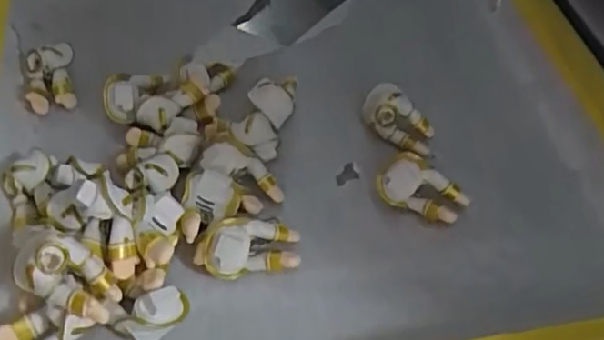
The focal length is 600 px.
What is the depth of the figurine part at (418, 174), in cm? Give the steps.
Edge pixels: (386, 167), (455, 220)
Actual size ≈ 3.2 cm
Size in the image = √((455 − 386)² + (220 − 167)²) = 87 px
Depth = focal length × actual size / size in the image = 600 × 3.2 / 87 = 22.1 cm
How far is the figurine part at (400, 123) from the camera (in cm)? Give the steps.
Edge pixels: (368, 93), (431, 154)
Actual size ≈ 3.5 cm
Size in the image = √((431 − 368)² + (154 − 93)²) = 88 px
Depth = focal length × actual size / size in the image = 600 × 3.5 / 88 = 23.9 cm
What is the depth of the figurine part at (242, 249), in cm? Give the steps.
Edge pixels: (193, 259), (300, 259)
Actual size ≈ 3.5 cm
Size in the image = 300 − 193 = 107 px
Depth = focal length × actual size / size in the image = 600 × 3.5 / 107 = 19.6 cm
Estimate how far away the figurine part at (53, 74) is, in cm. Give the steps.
Edge pixels: (45, 46), (45, 114)
Actual size ≈ 2.8 cm
Size in the image = 114 − 46 = 68 px
Depth = focal length × actual size / size in the image = 600 × 2.8 / 68 = 24.7 cm
